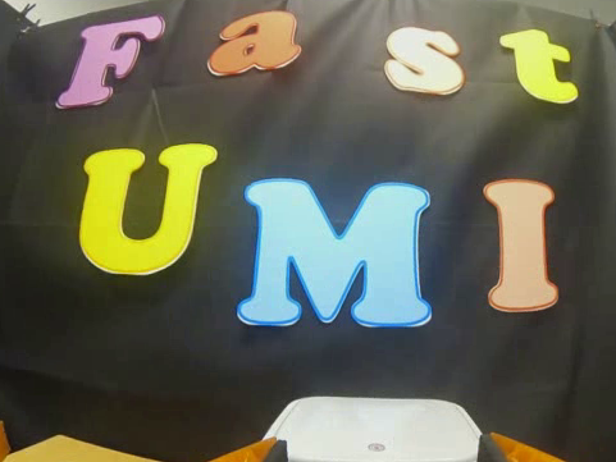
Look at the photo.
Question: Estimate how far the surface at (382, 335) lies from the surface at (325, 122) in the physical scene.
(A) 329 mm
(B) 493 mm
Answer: (B) 493 mm

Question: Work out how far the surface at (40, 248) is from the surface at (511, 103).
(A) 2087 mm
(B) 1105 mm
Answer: (B) 1105 mm

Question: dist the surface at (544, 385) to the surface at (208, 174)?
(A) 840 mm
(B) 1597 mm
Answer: (A) 840 mm

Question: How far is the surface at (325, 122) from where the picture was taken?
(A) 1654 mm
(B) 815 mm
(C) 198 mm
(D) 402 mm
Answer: (B) 815 mm

